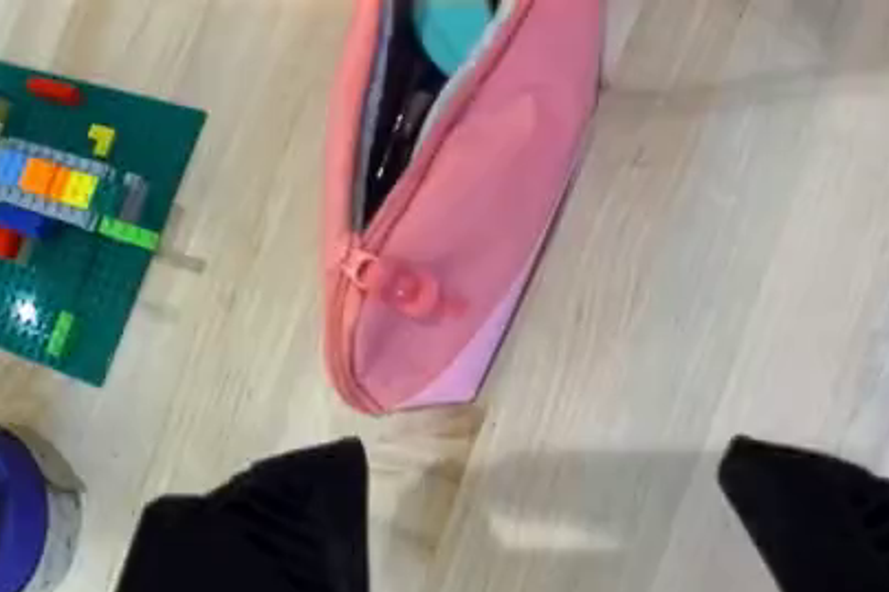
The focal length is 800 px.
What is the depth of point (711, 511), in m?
0.336
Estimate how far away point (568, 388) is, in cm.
36.0
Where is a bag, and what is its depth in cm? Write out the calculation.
Pixel: (445, 190)
Endpoints: (450, 403), (467, 56)
Span in pixels = √((467 - 450)² + (403 - 56)²) = 347 px
Real span ≈ 14.2 cm
Depth = focal length · real span / span in pixels = 800 · 14.2 / 347 = 32.7 cm
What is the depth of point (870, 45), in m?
0.344
